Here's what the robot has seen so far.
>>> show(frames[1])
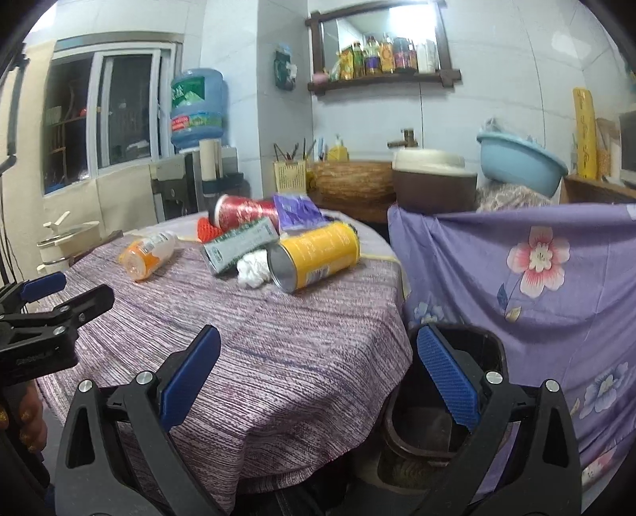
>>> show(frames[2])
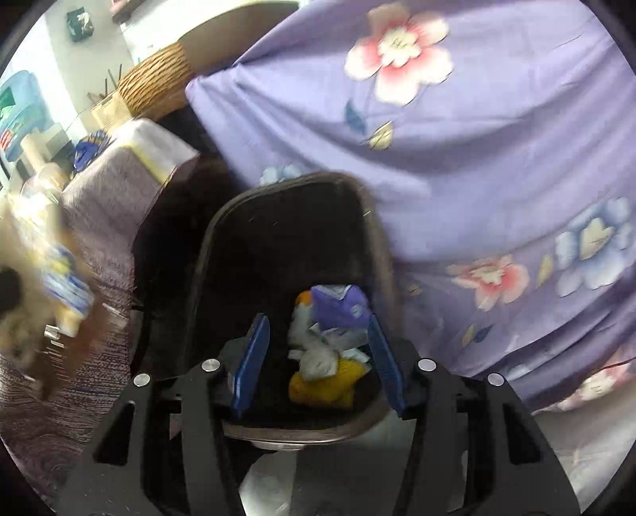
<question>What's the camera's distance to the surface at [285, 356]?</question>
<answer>17.3 inches</answer>
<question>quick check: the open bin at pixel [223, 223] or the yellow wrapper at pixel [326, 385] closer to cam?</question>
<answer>The open bin</answer>
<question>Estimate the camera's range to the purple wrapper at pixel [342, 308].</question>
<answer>16.8 inches</answer>
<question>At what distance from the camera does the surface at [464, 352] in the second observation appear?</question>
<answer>14.5 inches</answer>
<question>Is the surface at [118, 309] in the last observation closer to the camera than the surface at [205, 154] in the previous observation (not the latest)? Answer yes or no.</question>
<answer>Yes</answer>
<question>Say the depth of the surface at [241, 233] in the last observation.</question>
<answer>13.6 inches</answer>
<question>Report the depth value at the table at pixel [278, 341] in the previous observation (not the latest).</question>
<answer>8.9 inches</answer>
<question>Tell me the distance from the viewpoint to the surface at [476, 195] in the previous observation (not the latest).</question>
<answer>24.7 inches</answer>
